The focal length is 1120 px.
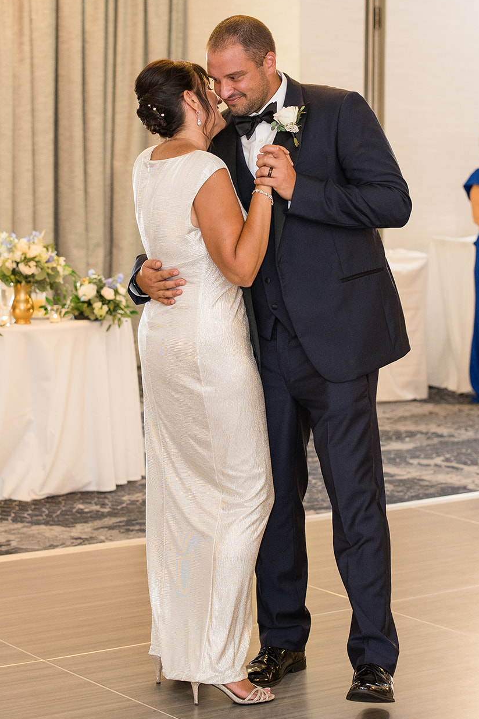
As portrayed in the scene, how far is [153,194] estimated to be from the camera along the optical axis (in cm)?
261

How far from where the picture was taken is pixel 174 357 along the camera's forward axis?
264 cm

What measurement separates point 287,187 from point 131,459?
2924 mm

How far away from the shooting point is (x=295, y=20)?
7.58 metres

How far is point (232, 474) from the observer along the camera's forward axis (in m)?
2.64

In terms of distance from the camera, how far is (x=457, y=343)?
317 inches

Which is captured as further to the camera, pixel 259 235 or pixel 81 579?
pixel 81 579

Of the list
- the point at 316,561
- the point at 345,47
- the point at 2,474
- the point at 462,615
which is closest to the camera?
the point at 462,615

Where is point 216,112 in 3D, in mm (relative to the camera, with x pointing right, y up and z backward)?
(-55, 593, -2695)

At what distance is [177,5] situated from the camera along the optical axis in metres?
8.92

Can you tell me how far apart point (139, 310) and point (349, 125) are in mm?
6550

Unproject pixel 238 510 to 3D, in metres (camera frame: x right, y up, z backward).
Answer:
(0.00, -0.35, -2.65)

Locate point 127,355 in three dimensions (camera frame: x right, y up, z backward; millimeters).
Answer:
(-520, 20, -5234)

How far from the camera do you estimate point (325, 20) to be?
7.64 meters

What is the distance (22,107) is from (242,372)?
20.3 ft

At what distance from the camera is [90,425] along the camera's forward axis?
16.7ft

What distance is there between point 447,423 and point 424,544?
2.78 metres

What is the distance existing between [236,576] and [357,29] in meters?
6.00

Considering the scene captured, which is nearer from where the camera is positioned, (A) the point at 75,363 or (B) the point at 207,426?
(B) the point at 207,426

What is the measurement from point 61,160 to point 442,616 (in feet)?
20.0

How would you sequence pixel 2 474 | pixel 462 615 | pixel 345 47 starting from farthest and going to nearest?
pixel 345 47
pixel 2 474
pixel 462 615

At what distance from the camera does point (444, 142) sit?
850 cm

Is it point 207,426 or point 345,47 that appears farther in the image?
point 345,47
